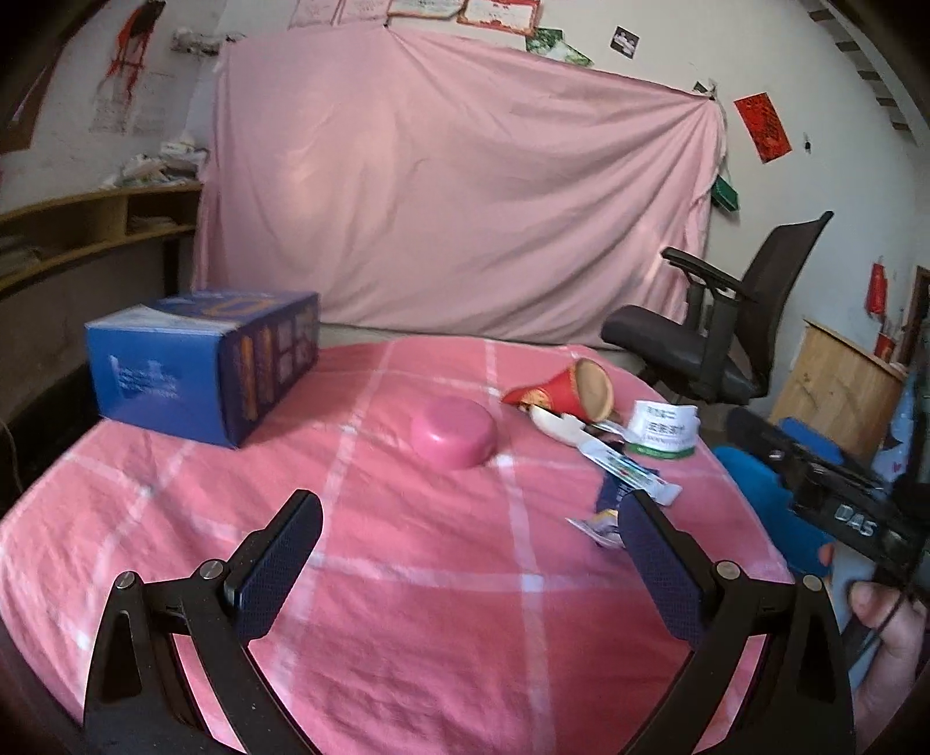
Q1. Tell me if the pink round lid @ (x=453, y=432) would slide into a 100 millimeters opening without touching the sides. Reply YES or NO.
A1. YES

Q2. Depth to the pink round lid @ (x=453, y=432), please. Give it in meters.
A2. Approximately 0.225 meters

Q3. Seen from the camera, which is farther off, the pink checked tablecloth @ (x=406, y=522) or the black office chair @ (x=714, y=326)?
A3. The black office chair

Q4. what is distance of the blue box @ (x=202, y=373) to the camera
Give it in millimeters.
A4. Approximately 160 millimeters

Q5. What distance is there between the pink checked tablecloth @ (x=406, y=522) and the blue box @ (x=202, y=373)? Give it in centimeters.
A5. Approximately 14.2 centimeters

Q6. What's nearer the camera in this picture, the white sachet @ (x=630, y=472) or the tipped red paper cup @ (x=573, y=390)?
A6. The white sachet

